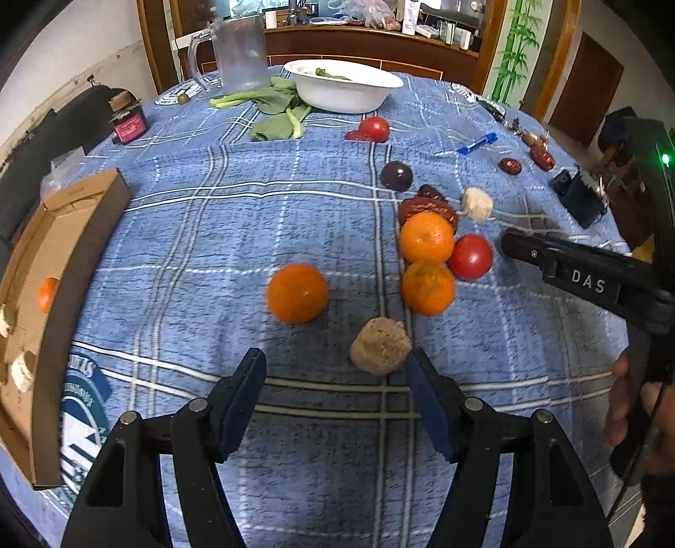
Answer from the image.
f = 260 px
Can you tell me which is farther away, pixel column 484, row 323 or the blue checked tablecloth at column 210, row 219?

The blue checked tablecloth at column 210, row 219

distance from camera to the red tomato at column 470, row 257?

Approx. 0.147m

How much farther than the lone mandarin at column 297, row 293 is pixel column 391, row 164 from the camera?

Approx. 0.068m

Checking: how far is pixel column 128, row 393 from my camera right now?

Approx. 0.113m

Estimate the camera's range to pixel column 301, row 107.

Approx. 0.272m

Depth-wise, pixel column 319, row 378 or pixel column 215, row 254: which comes first?

Pixel column 319, row 378

How far is pixel column 362, row 469 from me, looking through this camera?

Approx. 0.106m

